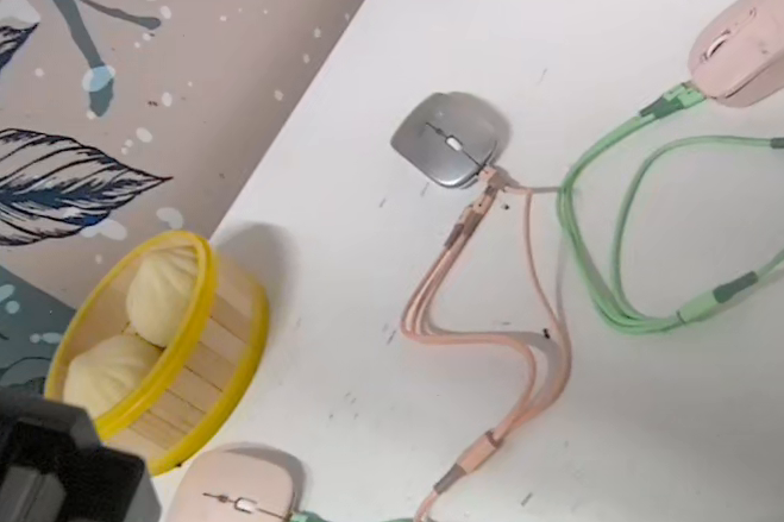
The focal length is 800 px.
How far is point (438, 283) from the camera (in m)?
0.525
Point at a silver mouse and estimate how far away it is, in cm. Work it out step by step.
Location: (449, 137)
Edges: (422, 174), (483, 100)
Apparent size = sqrt((483 - 422)**2 + (174 - 100)**2) = 96 px
True size ~ 7.2 cm
Depth = focal length * true size / apparent size = 800 * 7.2 / 96 = 60.0 cm
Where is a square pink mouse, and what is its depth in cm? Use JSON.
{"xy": [234, 500], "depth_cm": 48.6}
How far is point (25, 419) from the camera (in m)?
0.122
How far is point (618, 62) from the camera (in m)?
0.551
